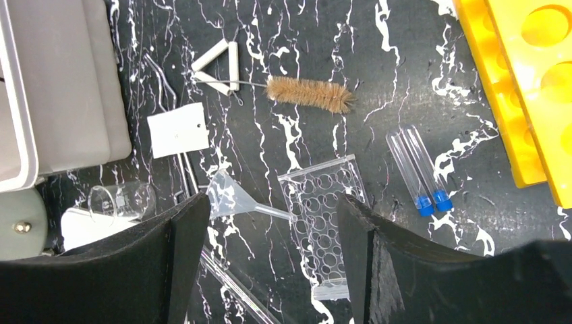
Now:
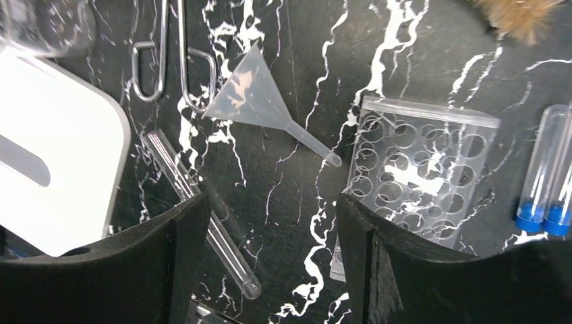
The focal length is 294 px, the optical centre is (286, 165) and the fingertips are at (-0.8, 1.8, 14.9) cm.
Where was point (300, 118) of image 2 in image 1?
[266, 200]
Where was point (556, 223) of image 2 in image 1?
[441, 201]
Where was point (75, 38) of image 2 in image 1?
[148, 204]
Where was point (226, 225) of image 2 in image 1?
[253, 292]
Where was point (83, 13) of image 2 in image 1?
[149, 189]
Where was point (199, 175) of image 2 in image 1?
[227, 261]
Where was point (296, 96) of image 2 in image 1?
[259, 189]
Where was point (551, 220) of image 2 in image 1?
[438, 201]
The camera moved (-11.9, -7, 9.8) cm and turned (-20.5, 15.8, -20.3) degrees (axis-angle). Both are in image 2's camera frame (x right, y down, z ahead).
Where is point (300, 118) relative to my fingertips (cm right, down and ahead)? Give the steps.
Same point in image 1: (266, 200)
Lens distortion: small
Without the rotation = (266, 200) rotated by (20.5, -15.8, 20.3) degrees = (187, 68)
Disparity in x = 187 - 300 = -113 px
Pixels from centre = 187 - 286 = -99 px
Depth = (focal length · move right - pixels from centre · move ahead) / disparity = (294 · (-11.9) - (-99) · 9.8) / (-113) = (-3498.6 - (-970.2)) / (-113) = -2528.4 / (-113) = 22.4 cm
Right of the camera = (x - centre x) · depth / focal length = (300 - 286) · 22.4 / 294 = 1.1 cm
Down from the camera = (y - centre y) · depth / focal length = (118 - 165) · 22.4 / 294 = -3.6 cm
From the fingertips = (right, down, depth) - fingertips = (1.1, -3.6, 22.4) - (-0.8, 1.8, 14.9) = (1.9, -5.4, 7.5) cm
Would closing now pinch that exact spot? no
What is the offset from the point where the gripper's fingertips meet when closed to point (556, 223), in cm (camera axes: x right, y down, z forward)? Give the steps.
Same point in image 1: (441, 201)
Lens distortion: small
Without the rotation = (441, 201) rotated by (20.5, -15.8, 20.3) degrees = (347, 131)
Disparity in x = 347 - 556 = -209 px
Pixels from centre = 347 - 286 = 61 px
Depth = (focal length · move right - pixels from centre · move ahead) / disparity = (294 · (-11.9) - 61 · 9.8) / (-209) = (-3498.6 - 597.8) / (-209) = -4096.4 / (-209) = 19.6 cm
Right of the camera ≈ 18.3 cm
Down from the camera ≈ 3.9 cm
From the fingertips = (right, down, depth) - fingertips = (18.3, 3.9, 19.6) - (-0.8, 1.8, 14.9) = (19.1, 2.1, 4.7) cm
Would closing now pinch that exact spot? no
